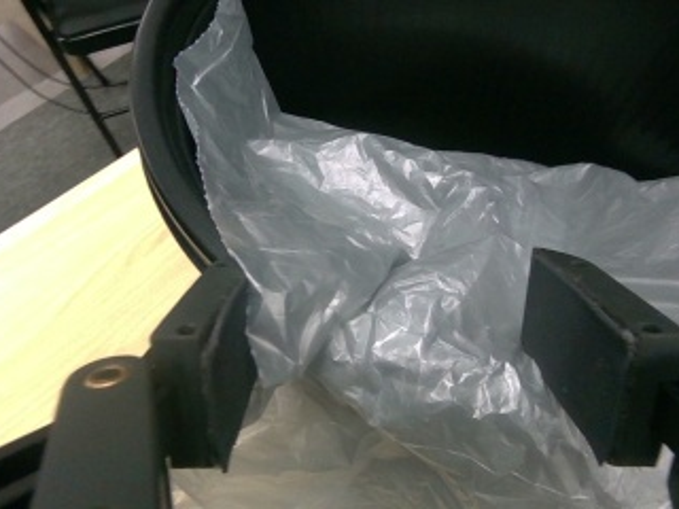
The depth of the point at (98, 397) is 2.4 in.
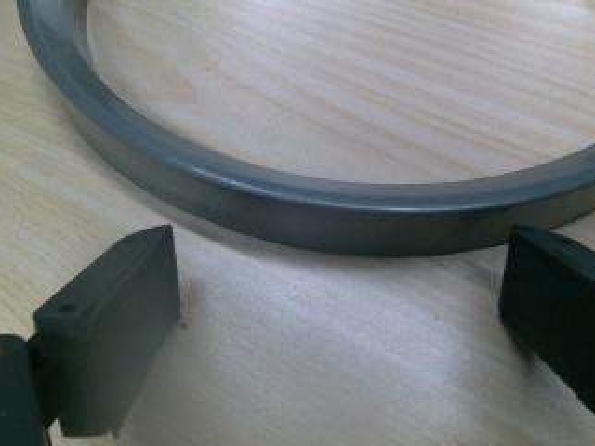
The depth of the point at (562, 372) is 2.9 in.
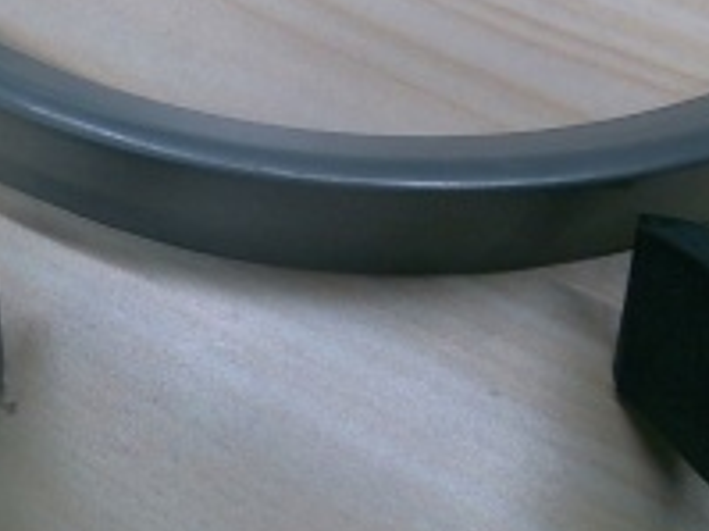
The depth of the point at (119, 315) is 4.1 in.
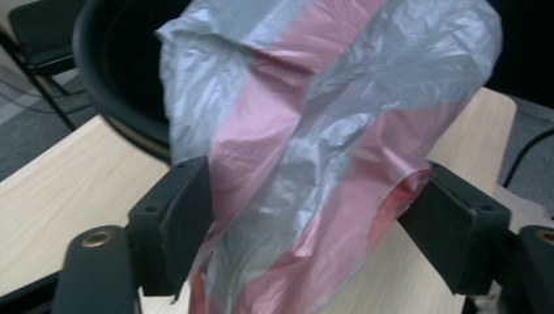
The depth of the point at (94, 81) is 5.7 in.
